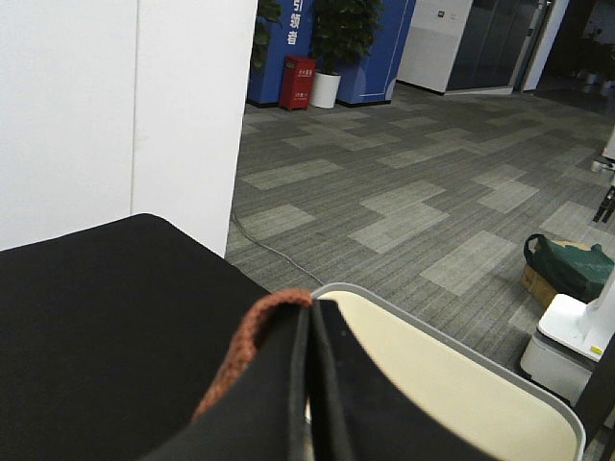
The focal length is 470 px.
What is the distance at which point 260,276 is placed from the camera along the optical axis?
235.5 centimetres

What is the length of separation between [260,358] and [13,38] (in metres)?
1.00

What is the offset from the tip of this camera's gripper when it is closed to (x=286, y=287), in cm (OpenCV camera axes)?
(-9.2, 35.0, 218.8)

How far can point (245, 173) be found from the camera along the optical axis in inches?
139.31

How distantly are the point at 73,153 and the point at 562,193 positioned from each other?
4.32m

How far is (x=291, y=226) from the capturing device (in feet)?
9.49

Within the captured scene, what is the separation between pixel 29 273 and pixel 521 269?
8.883 ft

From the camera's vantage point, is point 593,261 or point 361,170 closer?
point 593,261

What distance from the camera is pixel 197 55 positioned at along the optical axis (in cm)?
121.3

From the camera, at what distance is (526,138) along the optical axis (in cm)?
595.0

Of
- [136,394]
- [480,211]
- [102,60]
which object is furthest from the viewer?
[480,211]

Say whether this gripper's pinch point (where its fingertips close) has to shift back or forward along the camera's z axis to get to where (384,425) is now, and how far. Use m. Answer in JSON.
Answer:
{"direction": "back", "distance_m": 0.054}

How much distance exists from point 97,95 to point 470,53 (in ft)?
23.59

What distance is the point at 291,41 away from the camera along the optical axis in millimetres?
5279

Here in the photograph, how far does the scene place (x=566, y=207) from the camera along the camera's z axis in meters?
4.01

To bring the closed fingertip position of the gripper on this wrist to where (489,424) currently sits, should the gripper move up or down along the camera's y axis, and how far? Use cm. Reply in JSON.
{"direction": "down", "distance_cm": 25.1}

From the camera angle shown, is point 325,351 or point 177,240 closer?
point 325,351

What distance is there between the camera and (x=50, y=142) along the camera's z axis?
100.9cm

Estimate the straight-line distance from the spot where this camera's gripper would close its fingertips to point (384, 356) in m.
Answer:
0.62

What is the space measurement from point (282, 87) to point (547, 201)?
9.836 feet

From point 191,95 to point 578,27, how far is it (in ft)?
28.41

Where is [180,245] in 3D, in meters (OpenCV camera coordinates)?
(-0.294, 0.084, 1.111)

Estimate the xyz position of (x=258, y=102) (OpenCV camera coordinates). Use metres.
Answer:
(-0.536, -1.205, 5.334)

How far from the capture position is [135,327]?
835 millimetres

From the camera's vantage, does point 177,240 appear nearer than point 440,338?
No

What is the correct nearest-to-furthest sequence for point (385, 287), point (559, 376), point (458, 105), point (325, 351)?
point (325, 351) < point (559, 376) < point (385, 287) < point (458, 105)

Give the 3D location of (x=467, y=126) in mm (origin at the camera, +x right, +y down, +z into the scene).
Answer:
(2058, -1058, 6064)
